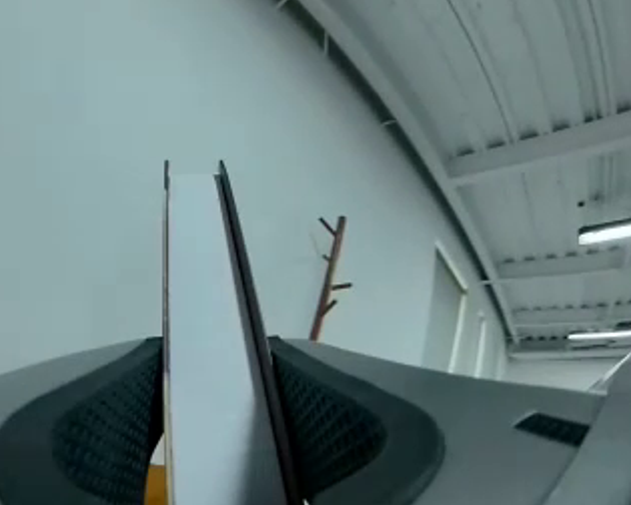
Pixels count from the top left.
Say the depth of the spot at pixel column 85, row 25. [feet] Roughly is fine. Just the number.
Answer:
2
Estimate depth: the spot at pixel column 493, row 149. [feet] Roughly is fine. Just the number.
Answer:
7
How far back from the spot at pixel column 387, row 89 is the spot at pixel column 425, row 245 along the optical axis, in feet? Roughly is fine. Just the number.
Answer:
2
